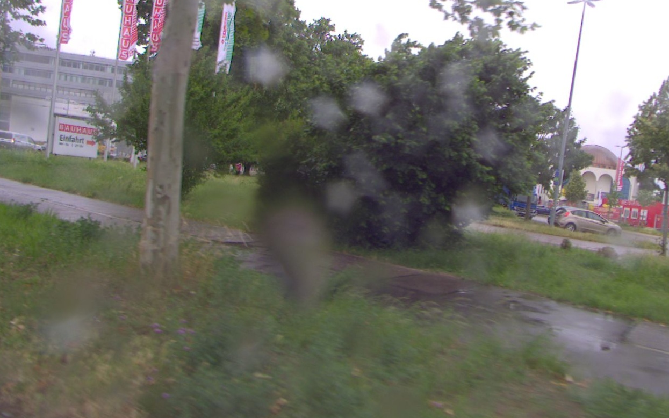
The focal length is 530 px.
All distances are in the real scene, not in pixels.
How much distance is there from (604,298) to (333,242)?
5.88 meters

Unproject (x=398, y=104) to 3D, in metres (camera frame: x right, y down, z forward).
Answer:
(1.30, -2.00, 10.49)

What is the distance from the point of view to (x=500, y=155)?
456 inches

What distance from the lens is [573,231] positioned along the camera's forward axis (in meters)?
29.2

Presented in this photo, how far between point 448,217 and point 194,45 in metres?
7.85

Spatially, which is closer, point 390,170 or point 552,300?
point 552,300

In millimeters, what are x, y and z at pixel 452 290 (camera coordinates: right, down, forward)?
(1942, 1287, 8521)

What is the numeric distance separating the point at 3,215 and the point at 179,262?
6.46 meters

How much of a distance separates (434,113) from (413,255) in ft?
9.47

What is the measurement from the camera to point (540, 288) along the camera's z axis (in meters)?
9.58

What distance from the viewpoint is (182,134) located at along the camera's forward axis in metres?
5.32

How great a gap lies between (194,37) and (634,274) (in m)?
10.6

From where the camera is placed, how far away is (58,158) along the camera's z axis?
28862mm

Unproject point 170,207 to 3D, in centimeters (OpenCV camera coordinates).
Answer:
(-154, -2, 529)

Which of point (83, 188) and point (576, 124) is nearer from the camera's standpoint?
point (83, 188)

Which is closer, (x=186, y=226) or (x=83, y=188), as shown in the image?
(x=186, y=226)

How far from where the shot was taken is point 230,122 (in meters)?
17.1

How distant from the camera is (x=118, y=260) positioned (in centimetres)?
713

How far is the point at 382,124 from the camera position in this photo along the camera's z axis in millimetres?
10249

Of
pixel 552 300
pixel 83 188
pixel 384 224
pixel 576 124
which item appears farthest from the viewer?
pixel 576 124

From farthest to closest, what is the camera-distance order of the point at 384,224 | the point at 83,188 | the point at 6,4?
the point at 83,188 → the point at 6,4 → the point at 384,224

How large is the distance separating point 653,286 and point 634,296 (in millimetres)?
1645

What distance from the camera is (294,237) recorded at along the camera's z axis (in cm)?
1293
